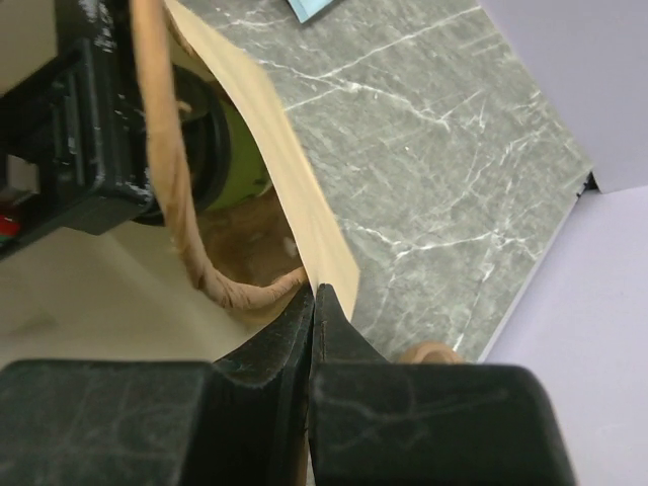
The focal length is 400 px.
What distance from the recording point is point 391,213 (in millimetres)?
500

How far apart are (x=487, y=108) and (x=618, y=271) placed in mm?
291

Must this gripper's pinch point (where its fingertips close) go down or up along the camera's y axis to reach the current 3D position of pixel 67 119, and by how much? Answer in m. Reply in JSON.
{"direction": "up", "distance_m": 0.050}

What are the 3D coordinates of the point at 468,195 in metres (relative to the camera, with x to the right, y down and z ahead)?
(0.190, -0.062, 0.554)

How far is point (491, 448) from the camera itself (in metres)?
0.030

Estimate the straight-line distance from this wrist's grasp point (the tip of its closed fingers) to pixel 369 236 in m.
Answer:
0.340

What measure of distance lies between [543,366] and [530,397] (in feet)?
1.874

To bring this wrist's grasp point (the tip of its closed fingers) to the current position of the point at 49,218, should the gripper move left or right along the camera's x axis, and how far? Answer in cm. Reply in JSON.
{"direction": "left", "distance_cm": 6.6}

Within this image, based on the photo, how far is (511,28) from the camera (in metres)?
0.602

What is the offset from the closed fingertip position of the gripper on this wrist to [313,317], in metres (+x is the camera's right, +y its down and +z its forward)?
(0.000, 0.002, -0.041)

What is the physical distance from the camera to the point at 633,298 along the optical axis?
1.626 ft

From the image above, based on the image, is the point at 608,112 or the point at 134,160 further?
the point at 608,112

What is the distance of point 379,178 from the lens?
0.498 metres

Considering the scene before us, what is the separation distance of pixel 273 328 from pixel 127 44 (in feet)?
0.333

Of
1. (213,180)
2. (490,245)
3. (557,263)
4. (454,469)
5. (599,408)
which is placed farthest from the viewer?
(557,263)

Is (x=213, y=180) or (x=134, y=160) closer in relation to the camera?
(x=134, y=160)

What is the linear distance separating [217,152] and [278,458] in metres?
0.178

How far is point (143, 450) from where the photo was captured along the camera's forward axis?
30 millimetres

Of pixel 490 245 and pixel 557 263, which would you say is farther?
pixel 557 263

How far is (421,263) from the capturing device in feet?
1.682

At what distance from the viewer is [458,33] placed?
0.574 meters

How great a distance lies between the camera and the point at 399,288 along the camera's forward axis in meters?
0.496

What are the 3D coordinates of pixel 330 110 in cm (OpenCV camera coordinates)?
(-0.1, -15.6, 47.9)

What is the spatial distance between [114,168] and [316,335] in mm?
65

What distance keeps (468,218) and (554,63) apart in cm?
28.3

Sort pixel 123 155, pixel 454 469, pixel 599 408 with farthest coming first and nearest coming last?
pixel 599 408 → pixel 123 155 → pixel 454 469

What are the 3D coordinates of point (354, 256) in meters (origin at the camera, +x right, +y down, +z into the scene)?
(0.028, 0.019, 0.473)
